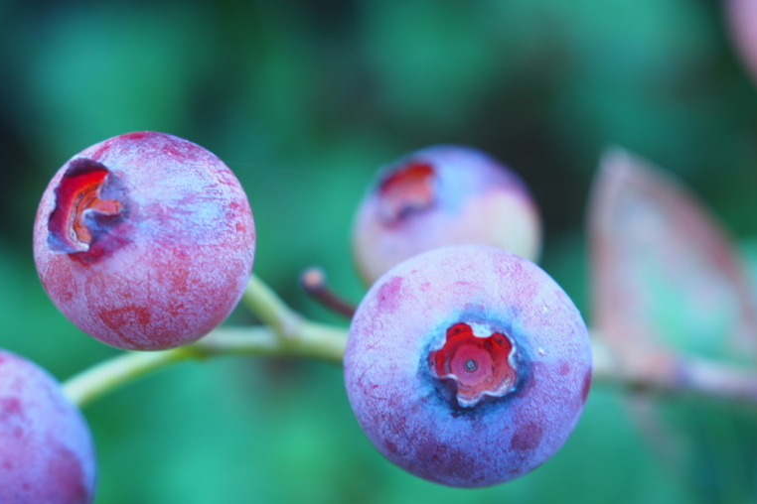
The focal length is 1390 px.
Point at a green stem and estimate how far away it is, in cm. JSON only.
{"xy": [204, 348], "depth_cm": 8.6}
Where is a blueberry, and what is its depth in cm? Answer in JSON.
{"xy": [468, 365], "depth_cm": 7.2}
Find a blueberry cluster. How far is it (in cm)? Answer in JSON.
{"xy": [171, 285], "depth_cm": 7.3}
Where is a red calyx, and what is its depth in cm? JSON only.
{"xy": [84, 208], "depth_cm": 7.4}
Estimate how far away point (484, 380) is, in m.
0.073
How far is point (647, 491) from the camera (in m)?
0.128
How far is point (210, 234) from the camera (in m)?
0.073
